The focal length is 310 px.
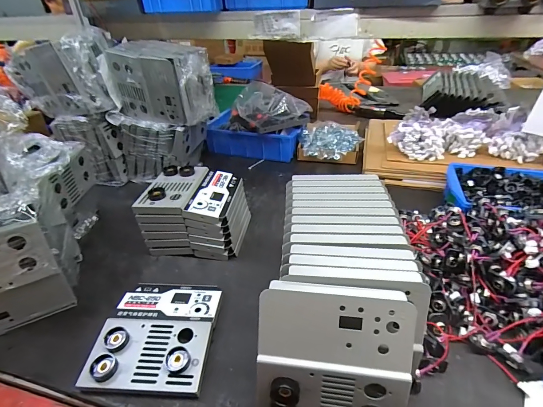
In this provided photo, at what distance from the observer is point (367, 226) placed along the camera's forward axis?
39.9 cm

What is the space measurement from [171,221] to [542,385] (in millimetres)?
573

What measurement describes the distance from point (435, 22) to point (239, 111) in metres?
0.495

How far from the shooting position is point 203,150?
1.004m

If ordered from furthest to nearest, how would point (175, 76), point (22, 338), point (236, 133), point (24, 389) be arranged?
point (236, 133)
point (175, 76)
point (22, 338)
point (24, 389)

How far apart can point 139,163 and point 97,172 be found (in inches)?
4.24

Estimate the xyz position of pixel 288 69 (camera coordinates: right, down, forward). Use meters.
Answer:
(0.063, -0.496, 1.152)

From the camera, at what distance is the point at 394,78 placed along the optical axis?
7.002 feet

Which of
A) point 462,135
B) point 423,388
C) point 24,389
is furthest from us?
point 462,135

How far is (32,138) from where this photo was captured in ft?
2.126

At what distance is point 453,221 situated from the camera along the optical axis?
54.3 cm

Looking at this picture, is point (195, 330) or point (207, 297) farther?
point (207, 297)

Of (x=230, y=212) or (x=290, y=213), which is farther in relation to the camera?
(x=230, y=212)

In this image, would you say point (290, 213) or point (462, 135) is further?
point (462, 135)

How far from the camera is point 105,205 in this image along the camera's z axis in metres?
0.787

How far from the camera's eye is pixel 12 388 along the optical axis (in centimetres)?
42.6

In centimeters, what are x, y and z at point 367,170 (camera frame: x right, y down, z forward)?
(25.5, -8.6, 82.4)

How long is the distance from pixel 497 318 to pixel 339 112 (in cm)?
104.6

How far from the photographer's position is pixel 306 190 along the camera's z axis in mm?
475

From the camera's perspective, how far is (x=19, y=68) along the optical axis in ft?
2.509

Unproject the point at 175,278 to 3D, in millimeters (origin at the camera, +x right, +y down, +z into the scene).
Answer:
(-173, 135, 559)

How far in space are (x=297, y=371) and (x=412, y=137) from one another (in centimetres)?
68.0

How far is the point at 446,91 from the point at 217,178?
1096 millimetres
